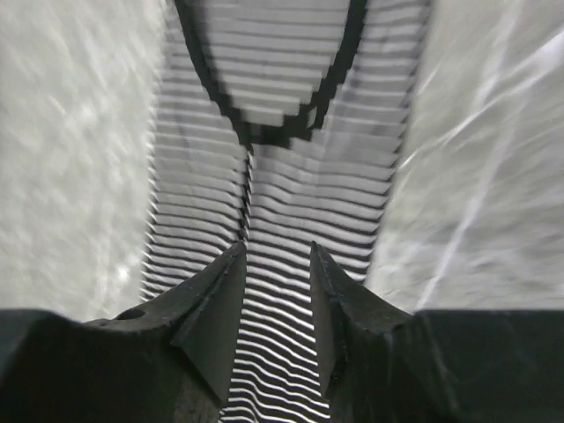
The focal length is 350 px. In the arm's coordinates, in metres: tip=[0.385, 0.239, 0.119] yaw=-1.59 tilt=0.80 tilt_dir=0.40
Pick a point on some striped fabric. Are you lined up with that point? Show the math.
Striped fabric: pixel (320, 189)
Where the gripper would land, going straight down: (342, 212)
Gap right in the image ~ -0.016 m
Gap up in the image ~ 0.016 m
Image right, in the arm's axes = (cos(yaw), sin(yaw)) = (cos(-1.59), sin(-1.59)) = (-0.019, -1.000)
Image up, in the arm's axes = (-sin(yaw), cos(yaw)) = (1.000, -0.019)
Move = gap right * image right + gap up * image up = -0.016 * (-0.019, -1.000) + 0.016 * (1.000, -0.019) = (0.016, 0.016) m
Goal = tip + move = (0.385, 0.239) + (0.016, 0.016) = (0.401, 0.255) m
Distance to move = sqrt(0.016**2 + 0.016**2) = 0.023 m
Lined up (within 0.02 m)? 0.023 >= 0.02, so no
